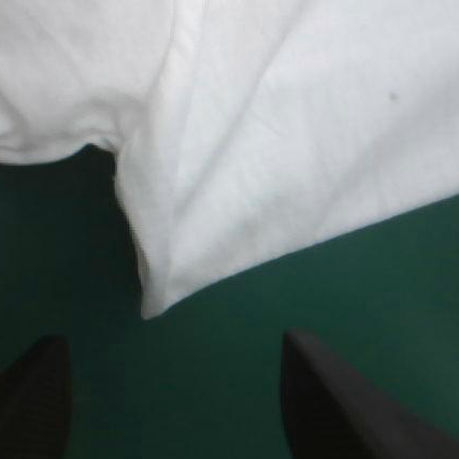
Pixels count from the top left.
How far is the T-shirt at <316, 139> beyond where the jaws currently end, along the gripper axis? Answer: Approx. 54 millimeters.
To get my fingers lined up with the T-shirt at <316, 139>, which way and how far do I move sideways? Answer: That's 41 millimeters right.
